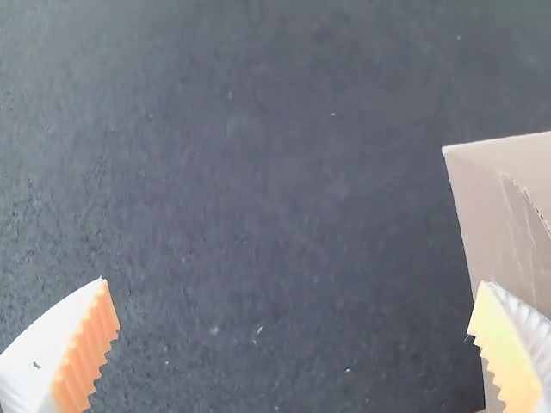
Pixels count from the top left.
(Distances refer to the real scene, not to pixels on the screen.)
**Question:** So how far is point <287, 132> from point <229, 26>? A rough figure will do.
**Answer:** approx. 11 cm

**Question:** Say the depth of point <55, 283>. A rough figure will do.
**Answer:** approx. 28 cm

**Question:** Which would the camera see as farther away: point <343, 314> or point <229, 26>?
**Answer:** point <229, 26>

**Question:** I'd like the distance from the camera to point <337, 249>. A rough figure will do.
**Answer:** approx. 29 cm

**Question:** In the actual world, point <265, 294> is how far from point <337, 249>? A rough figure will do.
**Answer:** approx. 5 cm

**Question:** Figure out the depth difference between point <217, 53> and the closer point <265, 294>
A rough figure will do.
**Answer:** approx. 7 cm

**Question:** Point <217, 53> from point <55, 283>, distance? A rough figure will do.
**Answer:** approx. 21 cm

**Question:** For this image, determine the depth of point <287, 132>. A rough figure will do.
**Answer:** approx. 32 cm

